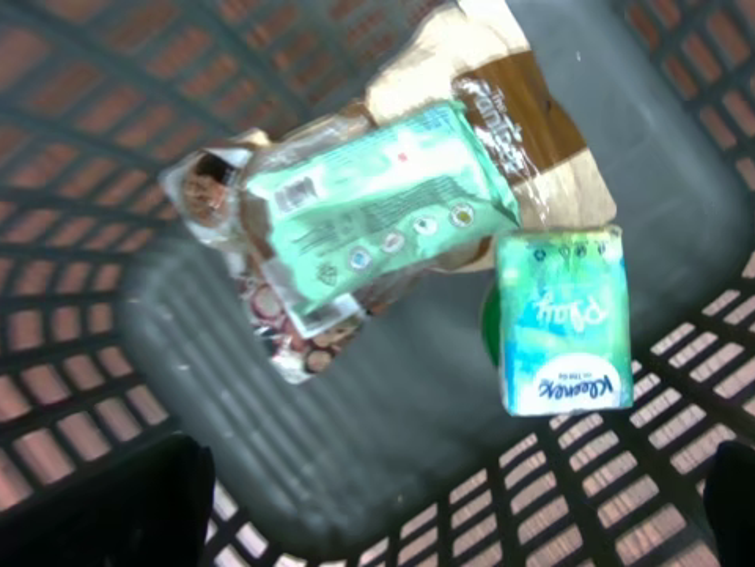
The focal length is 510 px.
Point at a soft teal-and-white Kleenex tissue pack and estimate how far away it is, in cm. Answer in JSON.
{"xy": [562, 273], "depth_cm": 20.2}
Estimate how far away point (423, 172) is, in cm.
26.0
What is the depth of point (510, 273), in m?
0.204
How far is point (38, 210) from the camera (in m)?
0.226
